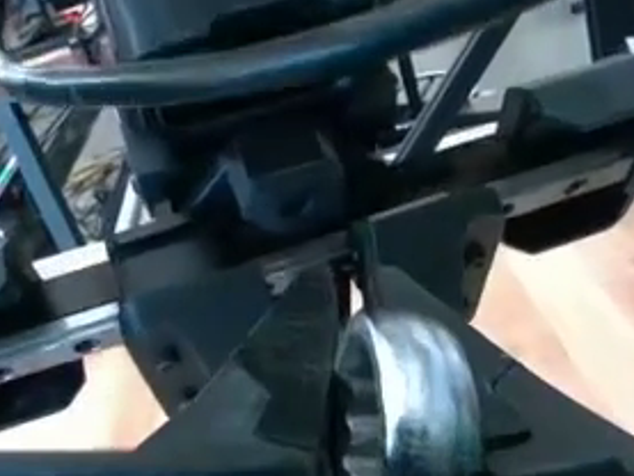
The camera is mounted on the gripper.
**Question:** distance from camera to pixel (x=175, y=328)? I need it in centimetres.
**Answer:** 15 centimetres

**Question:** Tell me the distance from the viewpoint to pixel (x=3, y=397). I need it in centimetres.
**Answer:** 18 centimetres

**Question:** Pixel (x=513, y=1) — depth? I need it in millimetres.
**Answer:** 99 millimetres

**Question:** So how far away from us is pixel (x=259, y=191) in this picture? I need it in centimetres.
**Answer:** 15 centimetres

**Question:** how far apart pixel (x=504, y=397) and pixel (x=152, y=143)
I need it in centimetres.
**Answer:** 11 centimetres

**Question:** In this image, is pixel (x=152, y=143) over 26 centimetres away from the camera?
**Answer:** No

